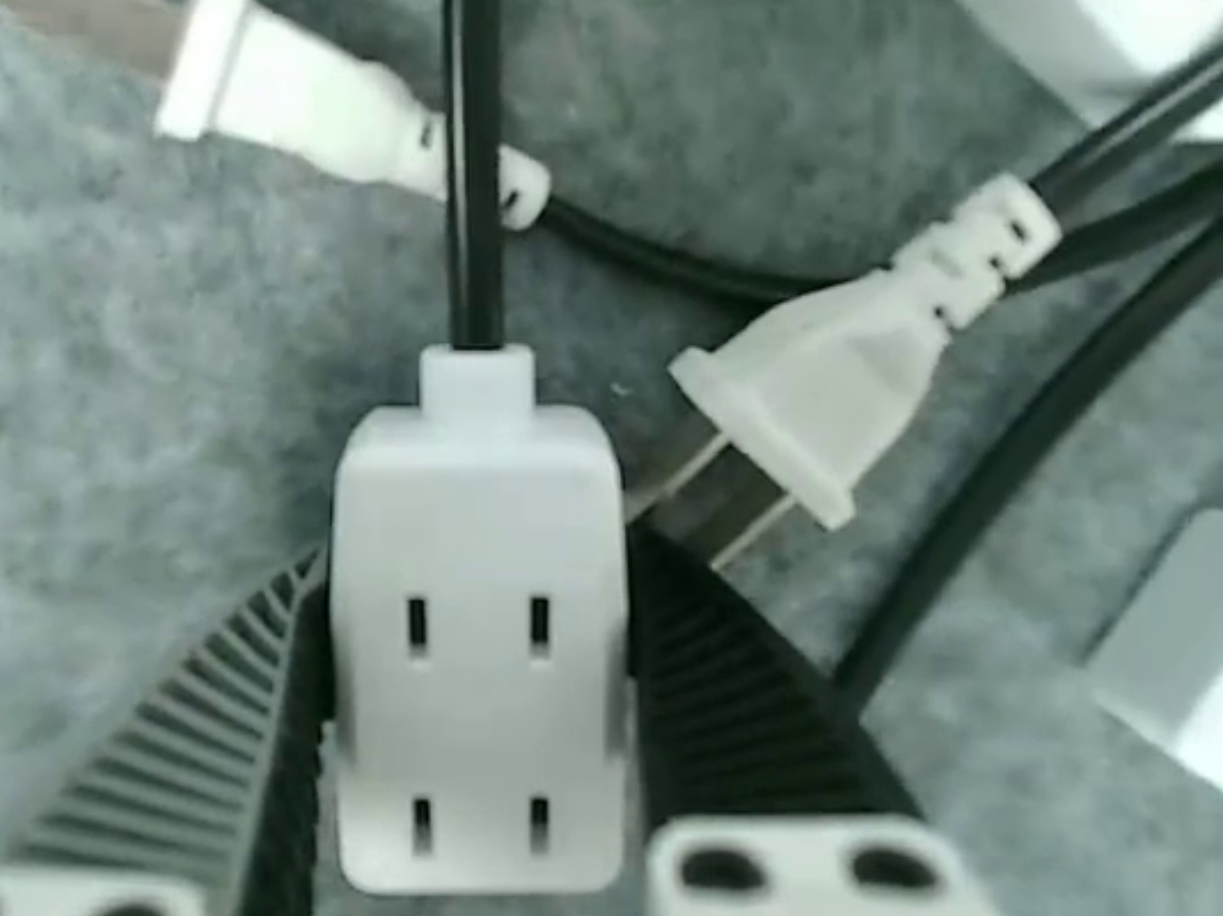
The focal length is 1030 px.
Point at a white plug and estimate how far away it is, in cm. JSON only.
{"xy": [479, 607], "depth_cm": 10.0}
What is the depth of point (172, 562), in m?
0.117
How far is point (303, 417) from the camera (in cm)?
11.6
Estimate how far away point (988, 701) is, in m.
0.134
